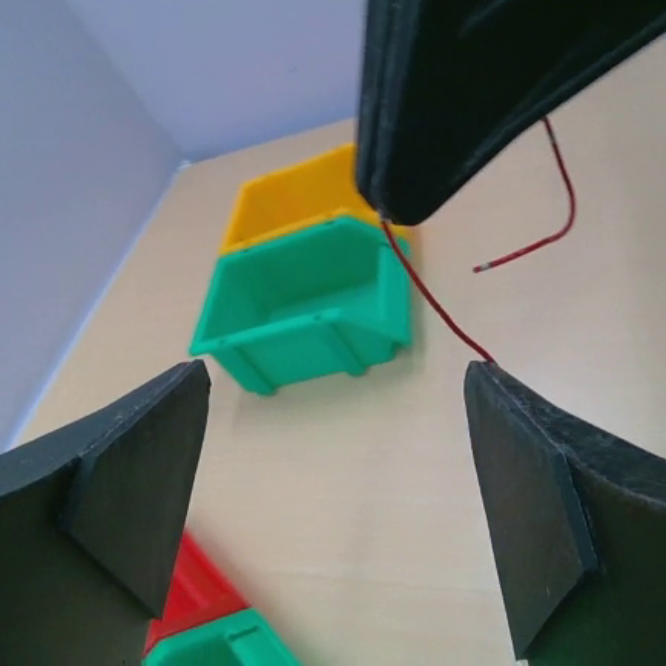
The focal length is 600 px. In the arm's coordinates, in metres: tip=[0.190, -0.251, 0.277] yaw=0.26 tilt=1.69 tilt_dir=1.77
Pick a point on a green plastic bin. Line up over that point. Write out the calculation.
Green plastic bin: pixel (332, 283)
Where the gripper would land: (563, 665)
Error right in the image ≈ -0.133 m
Error up in the image ≈ 0.344 m
Image right, in the arm's axes = (cos(yaw), sin(yaw)) = (cos(0.26), sin(0.26)) = (0.966, 0.257)
Image up, in the arm's axes = (-sin(yaw), cos(yaw)) = (-0.257, 0.966)
Move = error right × image right + error up × image up = -0.133 × (0.966, 0.257) + 0.344 × (-0.257, 0.966) = (-0.217, 0.298) m
Goal = tip + move = (0.190, -0.251) + (-0.217, 0.298) = (-0.027, 0.047) m
Length of the move = √((-0.217)² + 0.298²) = 0.369 m
Lined up to begin with (within 0.02 m)? 0.369 ≥ 0.02, so no
